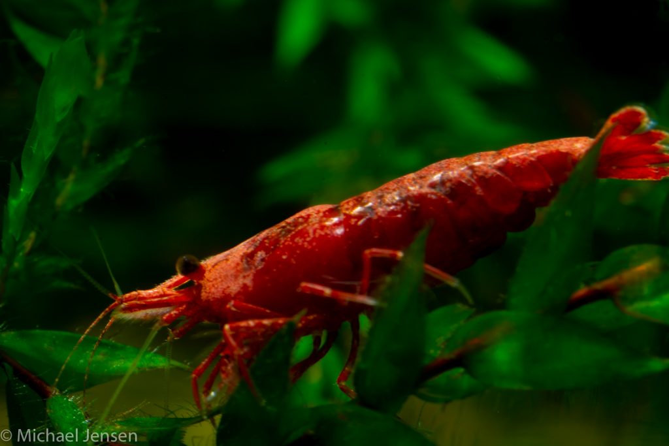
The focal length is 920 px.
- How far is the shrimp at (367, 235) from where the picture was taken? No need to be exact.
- approx. 4 centimetres
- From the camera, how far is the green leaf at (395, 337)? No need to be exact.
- approx. 3 centimetres
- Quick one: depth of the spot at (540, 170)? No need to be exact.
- approx. 4 centimetres
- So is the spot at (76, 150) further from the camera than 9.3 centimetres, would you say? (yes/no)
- no
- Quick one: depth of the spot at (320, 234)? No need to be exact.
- approx. 4 centimetres
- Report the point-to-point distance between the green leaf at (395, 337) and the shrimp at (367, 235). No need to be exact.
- approx. 1 centimetre
